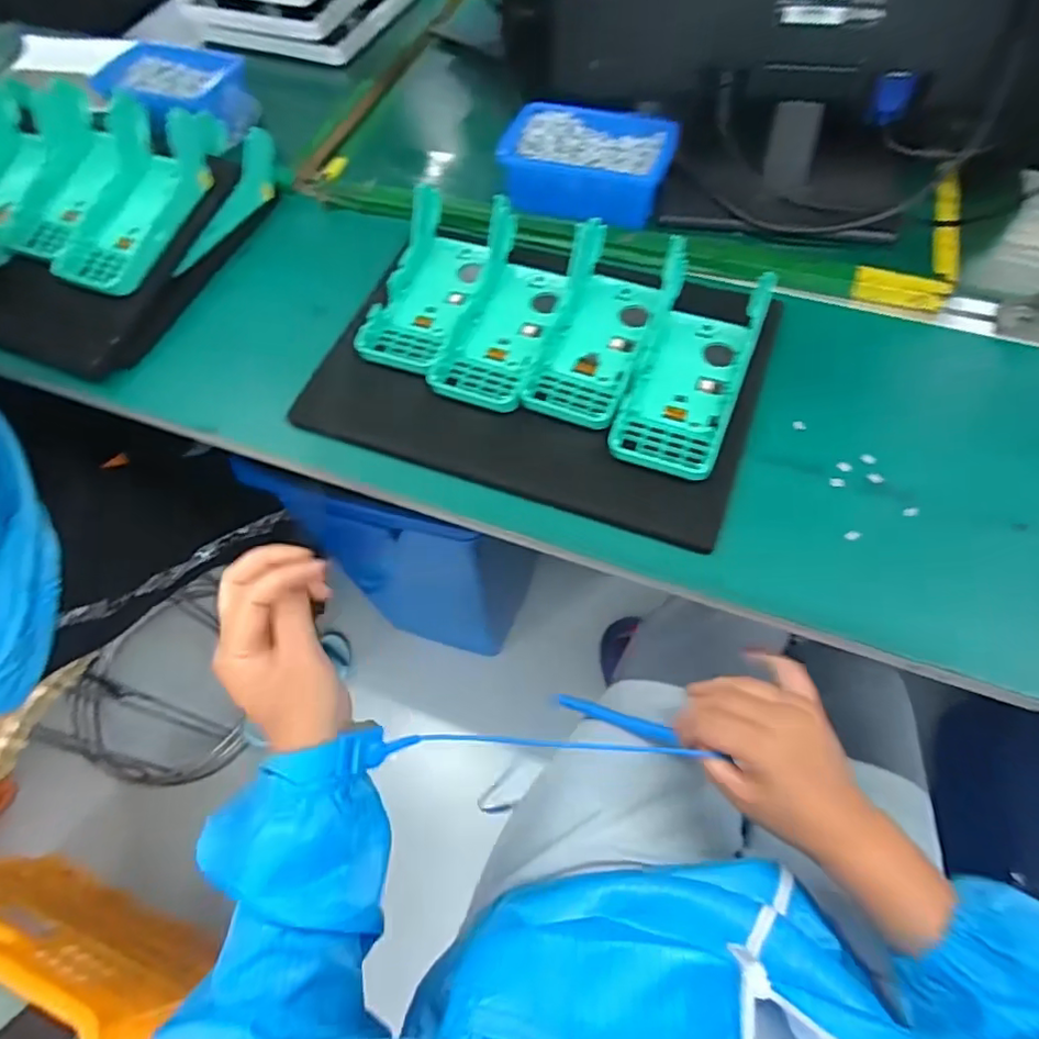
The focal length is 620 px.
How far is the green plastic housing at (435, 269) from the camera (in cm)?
52.0
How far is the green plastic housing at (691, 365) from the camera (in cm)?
46.4
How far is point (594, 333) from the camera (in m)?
0.458
